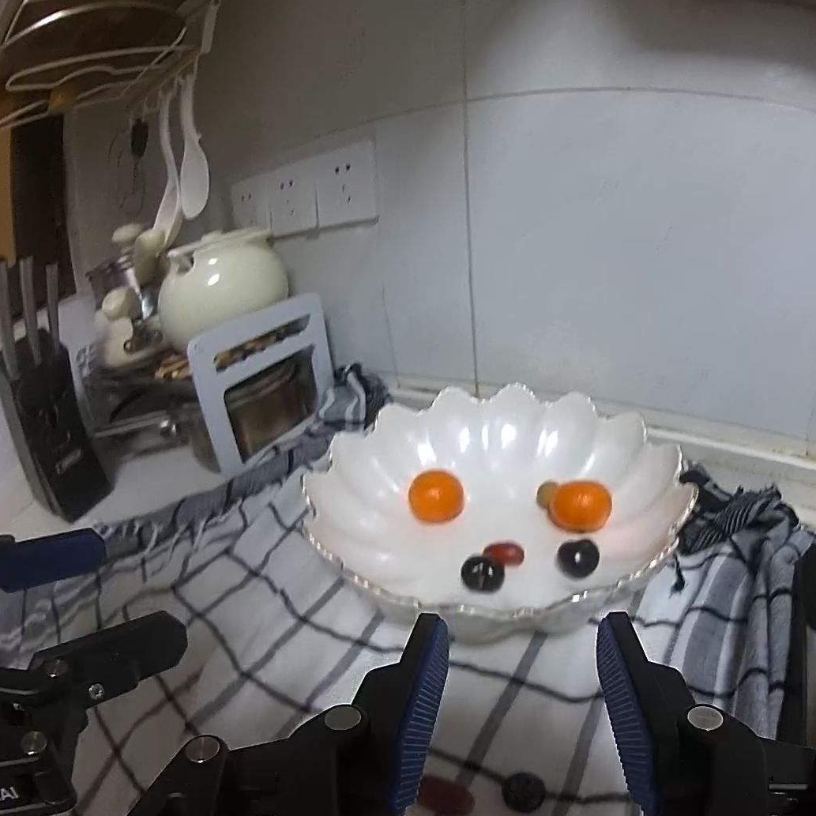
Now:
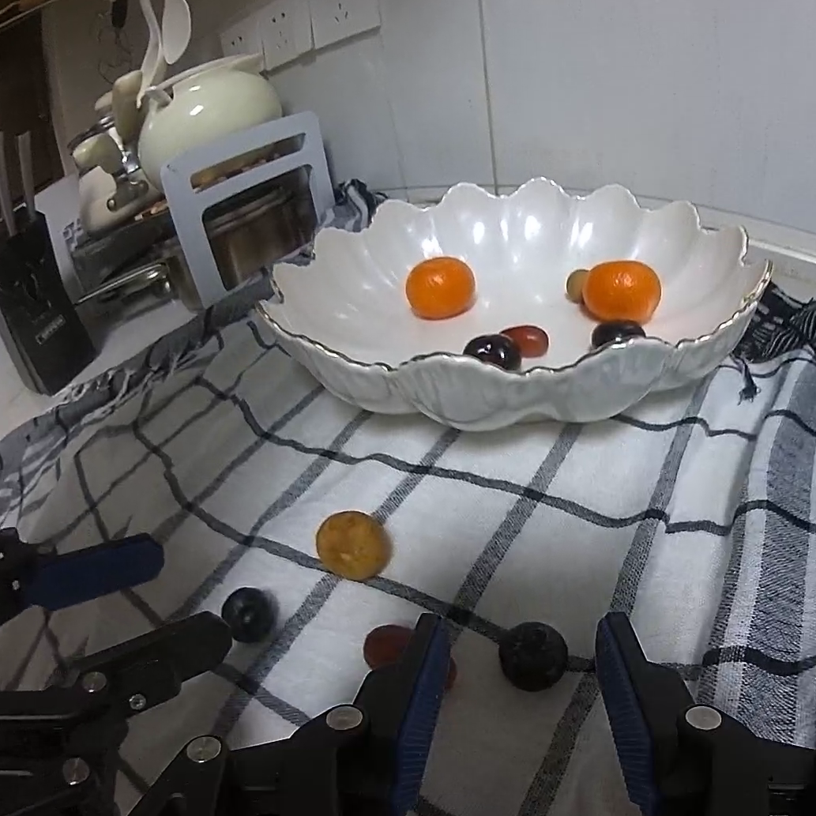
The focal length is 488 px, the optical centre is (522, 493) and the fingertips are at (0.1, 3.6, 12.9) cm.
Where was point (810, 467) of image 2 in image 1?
[719, 648]
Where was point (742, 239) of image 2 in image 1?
[678, 457]
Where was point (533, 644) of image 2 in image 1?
[523, 785]
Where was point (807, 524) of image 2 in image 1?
[712, 694]
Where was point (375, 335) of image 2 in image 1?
[386, 537]
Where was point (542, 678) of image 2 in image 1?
[530, 804]
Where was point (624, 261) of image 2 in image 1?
[584, 481]
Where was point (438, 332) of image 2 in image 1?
[436, 538]
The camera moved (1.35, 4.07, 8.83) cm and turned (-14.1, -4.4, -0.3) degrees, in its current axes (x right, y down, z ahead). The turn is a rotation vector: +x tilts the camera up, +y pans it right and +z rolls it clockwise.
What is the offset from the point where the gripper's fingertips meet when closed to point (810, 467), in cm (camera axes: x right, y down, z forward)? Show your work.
Match in image 1: (719, 648)
Lens distortion: too large to triangulate
Depth ~ 19.3 cm
Right of the camera ~ 13.0 cm
Down from the camera ~ -1.2 cm
From the fingertips = (right, down, depth) - fingertips = (13.0, -1.2, 19.3) - (0.1, 3.6, 12.9) = (12.9, -4.8, 6.4) cm
If I closed now, would that point be between the fingertips? no
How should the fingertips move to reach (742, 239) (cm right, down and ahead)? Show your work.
Match in image 1: (678, 457)
Lens distortion: too large to triangulate
Depth ~ 24.0 cm
Right of the camera ~ 13.1 cm
Down from the camera ~ -15.1 cm
From the fingertips = (right, down, depth) - fingertips = (13.1, -15.1, 24.0) - (0.1, 3.6, 12.9) = (13.0, -18.7, 11.1) cm
If I closed now, would that point be between the fingertips? no
